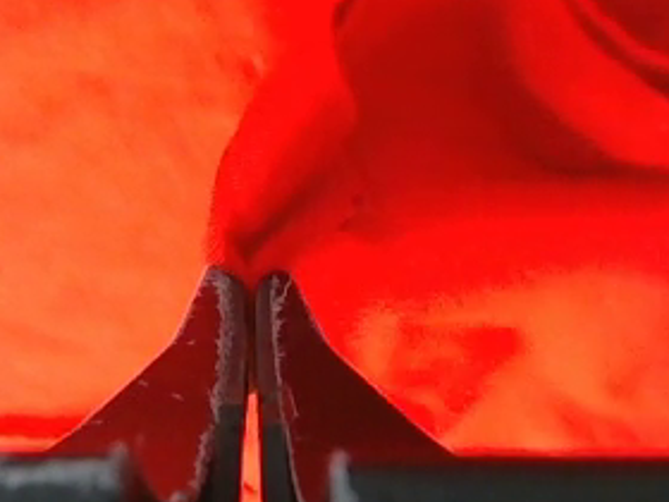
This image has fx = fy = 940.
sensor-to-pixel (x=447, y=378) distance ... 8 inches.
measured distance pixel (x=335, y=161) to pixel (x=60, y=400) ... 6 inches.
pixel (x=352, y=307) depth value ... 8 inches.
